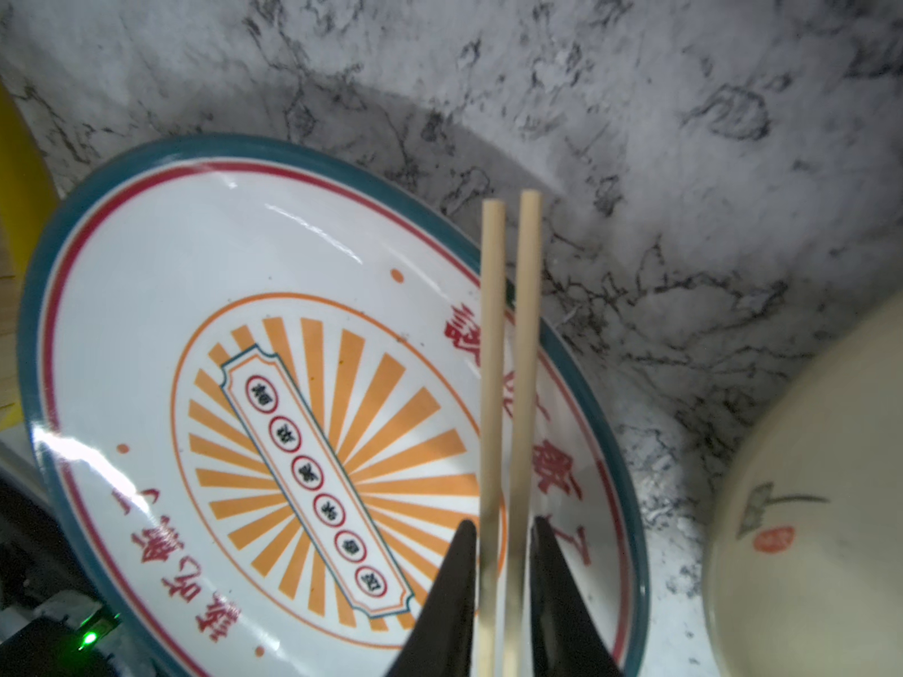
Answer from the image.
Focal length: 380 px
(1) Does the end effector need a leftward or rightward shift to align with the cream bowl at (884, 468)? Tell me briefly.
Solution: Right for the cream bowl at (884, 468).
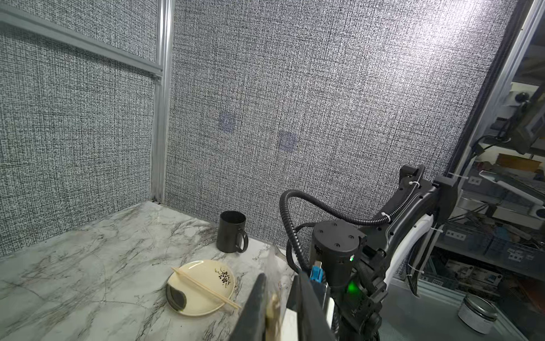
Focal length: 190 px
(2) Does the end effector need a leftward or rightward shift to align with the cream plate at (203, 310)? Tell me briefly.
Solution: Left for the cream plate at (203, 310).
